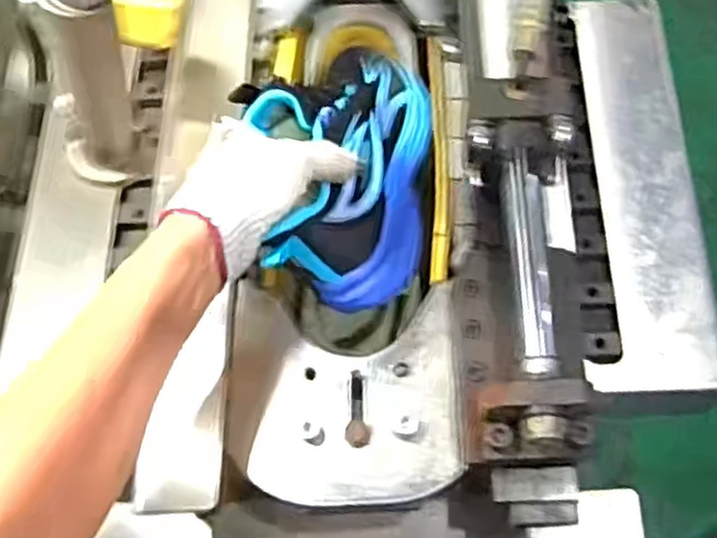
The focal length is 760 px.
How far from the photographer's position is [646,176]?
60.6cm

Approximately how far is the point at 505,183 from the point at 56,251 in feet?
1.152

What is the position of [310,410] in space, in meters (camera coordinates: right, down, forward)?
(-0.033, 0.098, 0.532)

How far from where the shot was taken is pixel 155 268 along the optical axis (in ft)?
1.422

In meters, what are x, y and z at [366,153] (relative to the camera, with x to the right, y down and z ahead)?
(0.006, -0.088, 0.583)

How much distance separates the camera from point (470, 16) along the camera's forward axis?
574mm

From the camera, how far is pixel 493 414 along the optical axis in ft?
1.510

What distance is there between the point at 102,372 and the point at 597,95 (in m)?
0.462

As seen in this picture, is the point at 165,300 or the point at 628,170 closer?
the point at 165,300

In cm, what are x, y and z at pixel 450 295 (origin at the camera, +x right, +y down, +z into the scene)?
(6.7, 1.9, 55.0)

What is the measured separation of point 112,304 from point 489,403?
0.224 m

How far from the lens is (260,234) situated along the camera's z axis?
1.594 feet

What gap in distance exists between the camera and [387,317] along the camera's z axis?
2.168 ft

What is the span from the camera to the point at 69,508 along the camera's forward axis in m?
0.371

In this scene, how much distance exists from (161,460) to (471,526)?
240 millimetres

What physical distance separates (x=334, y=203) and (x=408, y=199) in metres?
0.077

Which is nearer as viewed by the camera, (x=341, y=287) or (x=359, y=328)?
(x=341, y=287)

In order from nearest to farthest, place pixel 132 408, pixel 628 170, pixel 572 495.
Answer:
1. pixel 132 408
2. pixel 572 495
3. pixel 628 170

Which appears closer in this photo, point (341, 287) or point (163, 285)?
point (163, 285)

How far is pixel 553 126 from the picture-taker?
499 millimetres

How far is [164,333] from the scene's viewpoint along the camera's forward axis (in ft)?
1.413

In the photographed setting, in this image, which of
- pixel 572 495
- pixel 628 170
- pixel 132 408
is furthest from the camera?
pixel 628 170

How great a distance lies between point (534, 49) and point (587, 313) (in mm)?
196
